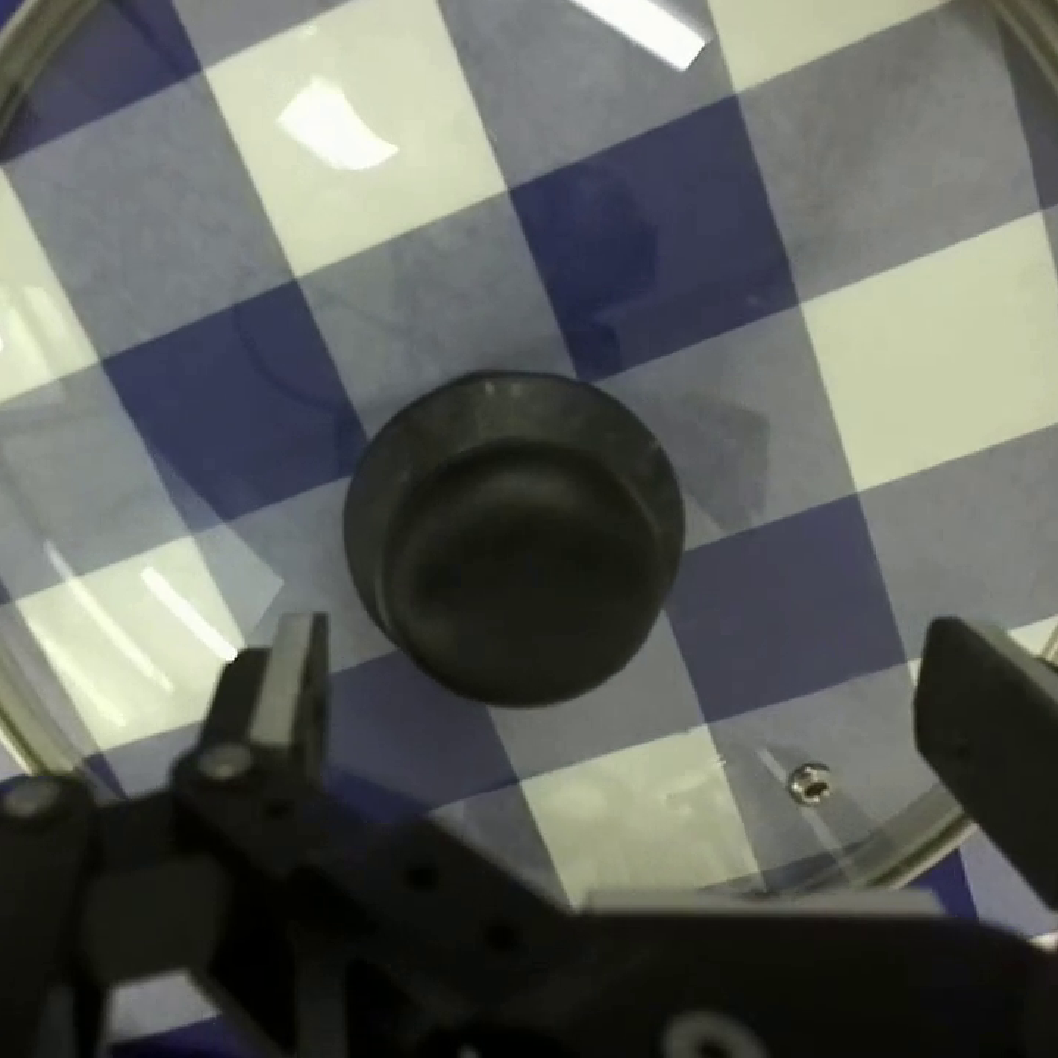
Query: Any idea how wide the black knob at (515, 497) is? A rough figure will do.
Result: around 6 cm
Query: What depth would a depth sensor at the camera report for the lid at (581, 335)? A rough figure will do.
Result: around 20 cm
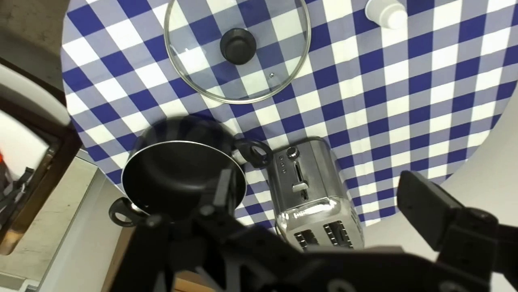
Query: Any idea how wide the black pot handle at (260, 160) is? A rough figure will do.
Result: around 7 cm
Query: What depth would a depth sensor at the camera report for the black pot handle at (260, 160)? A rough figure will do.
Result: around 55 cm
